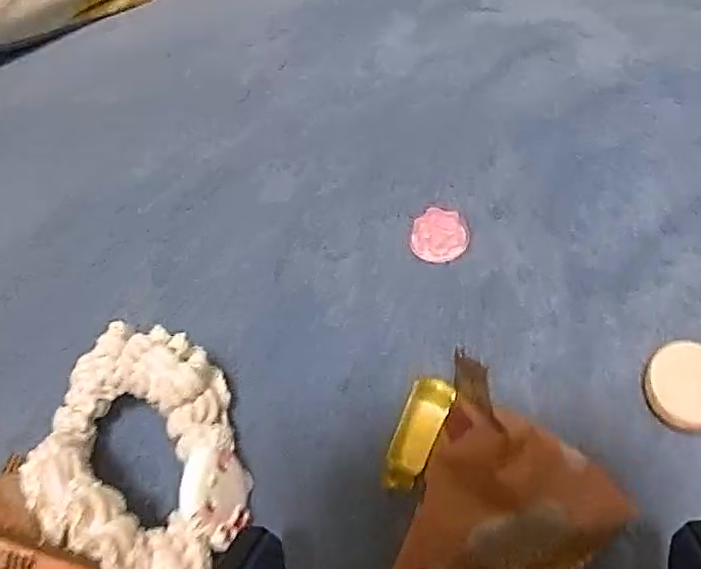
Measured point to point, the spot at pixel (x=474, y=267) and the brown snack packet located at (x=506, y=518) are 9.2 centimeters apart.
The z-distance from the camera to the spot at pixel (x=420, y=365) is 16.2 centimeters.
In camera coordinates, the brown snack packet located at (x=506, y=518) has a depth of 10.0 centimeters.
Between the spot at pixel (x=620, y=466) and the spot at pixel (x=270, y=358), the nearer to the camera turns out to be the spot at pixel (x=620, y=466).
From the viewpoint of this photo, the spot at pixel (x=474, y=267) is 18.0 centimeters away.
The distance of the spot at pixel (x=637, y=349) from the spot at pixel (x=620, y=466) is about 3.5 centimeters.
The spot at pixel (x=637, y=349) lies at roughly 15.4 centimeters from the camera.
